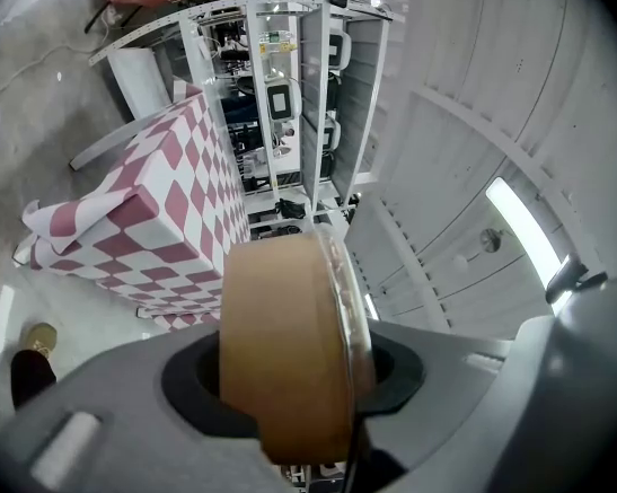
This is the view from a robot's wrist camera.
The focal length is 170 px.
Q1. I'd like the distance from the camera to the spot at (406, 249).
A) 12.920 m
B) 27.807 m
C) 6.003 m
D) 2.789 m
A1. D

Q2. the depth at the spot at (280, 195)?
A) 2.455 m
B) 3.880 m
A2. A

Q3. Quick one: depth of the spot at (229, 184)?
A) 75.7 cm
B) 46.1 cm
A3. A

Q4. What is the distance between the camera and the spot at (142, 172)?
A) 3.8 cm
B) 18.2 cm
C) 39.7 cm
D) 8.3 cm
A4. B

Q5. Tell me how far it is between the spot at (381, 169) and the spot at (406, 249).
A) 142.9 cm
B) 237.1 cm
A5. A

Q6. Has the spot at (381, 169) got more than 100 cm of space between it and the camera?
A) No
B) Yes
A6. B

